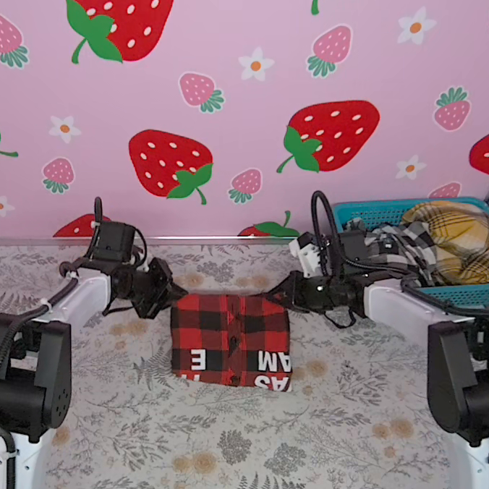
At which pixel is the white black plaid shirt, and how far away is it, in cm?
(407, 247), 110.0 cm
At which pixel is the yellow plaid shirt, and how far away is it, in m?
(469, 242), 1.086 m
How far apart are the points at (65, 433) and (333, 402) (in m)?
0.49
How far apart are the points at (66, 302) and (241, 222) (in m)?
0.63
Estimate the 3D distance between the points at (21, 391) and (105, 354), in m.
0.44
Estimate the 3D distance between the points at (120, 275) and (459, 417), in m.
0.51
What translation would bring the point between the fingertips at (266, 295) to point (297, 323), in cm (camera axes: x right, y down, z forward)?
7.1, 5.8, 5.4
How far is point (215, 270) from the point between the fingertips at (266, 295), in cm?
18.2
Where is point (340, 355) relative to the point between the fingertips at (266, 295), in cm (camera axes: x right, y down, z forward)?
14.6, 11.8, 0.6
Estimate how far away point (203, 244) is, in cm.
122.2
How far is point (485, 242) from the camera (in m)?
1.09
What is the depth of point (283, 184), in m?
1.15
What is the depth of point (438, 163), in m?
1.12
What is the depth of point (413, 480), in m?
0.88
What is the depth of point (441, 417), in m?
0.61
